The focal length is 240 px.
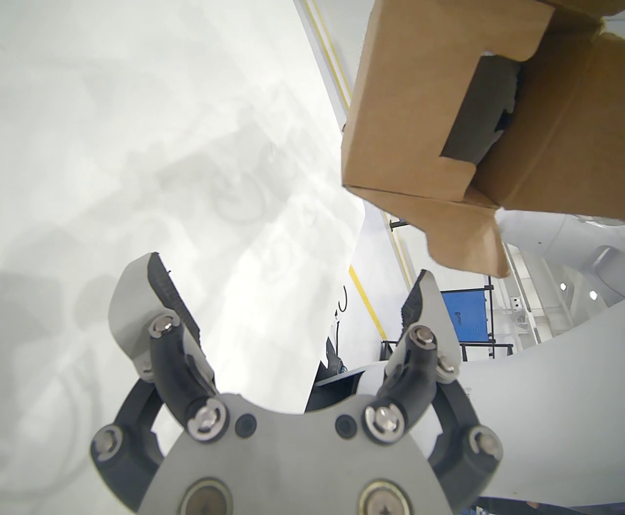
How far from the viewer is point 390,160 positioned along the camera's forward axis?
4.06 inches

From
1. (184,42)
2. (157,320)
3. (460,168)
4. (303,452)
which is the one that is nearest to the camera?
(303,452)

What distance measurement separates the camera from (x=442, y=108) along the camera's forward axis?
88 mm

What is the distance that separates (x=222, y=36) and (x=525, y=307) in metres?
6.171

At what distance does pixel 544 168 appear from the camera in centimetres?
9.0

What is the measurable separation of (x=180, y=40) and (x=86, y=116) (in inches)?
5.84

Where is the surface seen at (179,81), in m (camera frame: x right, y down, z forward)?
(-0.118, -0.179, 0.221)

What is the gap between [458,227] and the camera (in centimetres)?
11.3

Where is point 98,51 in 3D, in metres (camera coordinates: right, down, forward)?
(-0.155, -0.163, 0.161)

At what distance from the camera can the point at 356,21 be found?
2.148m

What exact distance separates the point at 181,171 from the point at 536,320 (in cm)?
634.6

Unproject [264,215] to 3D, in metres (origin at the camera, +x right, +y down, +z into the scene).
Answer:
(-0.045, -0.061, 0.310)

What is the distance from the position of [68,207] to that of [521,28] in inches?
9.49

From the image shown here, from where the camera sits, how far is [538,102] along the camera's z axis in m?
0.088

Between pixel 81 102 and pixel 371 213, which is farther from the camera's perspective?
pixel 371 213

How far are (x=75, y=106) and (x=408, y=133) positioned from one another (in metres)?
0.216

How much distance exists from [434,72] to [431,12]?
1.8 centimetres

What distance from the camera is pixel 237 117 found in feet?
0.940

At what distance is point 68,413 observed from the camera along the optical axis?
126 millimetres

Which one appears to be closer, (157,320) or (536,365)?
(157,320)

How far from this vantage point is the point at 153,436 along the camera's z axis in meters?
0.072

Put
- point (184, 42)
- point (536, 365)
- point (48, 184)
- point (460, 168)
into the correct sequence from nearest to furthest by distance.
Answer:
point (460, 168) < point (48, 184) < point (184, 42) < point (536, 365)

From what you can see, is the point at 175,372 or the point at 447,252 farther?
the point at 447,252
